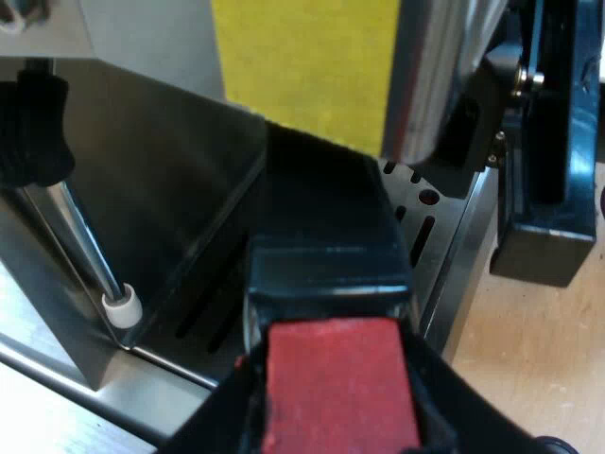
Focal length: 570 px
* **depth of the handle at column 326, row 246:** 8 cm
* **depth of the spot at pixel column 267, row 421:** 8 cm
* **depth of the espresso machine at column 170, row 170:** 24 cm
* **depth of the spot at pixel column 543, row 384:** 30 cm
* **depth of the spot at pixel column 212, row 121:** 26 cm
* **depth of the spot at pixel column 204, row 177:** 26 cm
